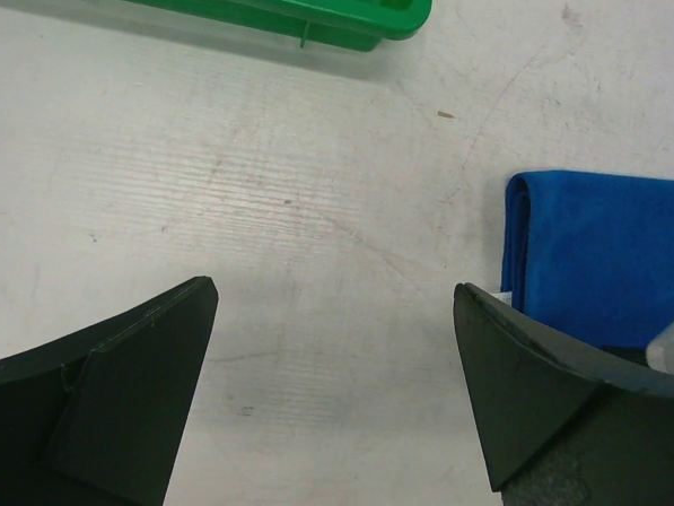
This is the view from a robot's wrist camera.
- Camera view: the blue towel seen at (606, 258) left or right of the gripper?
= right
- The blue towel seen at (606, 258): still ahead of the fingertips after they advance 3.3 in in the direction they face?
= Yes.
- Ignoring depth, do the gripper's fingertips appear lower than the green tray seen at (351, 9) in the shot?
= Yes.
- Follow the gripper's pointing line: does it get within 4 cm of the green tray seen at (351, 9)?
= Yes.
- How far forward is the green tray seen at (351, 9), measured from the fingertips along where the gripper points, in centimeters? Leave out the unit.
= 15.3
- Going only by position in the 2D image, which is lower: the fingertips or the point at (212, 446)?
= The point at (212, 446).
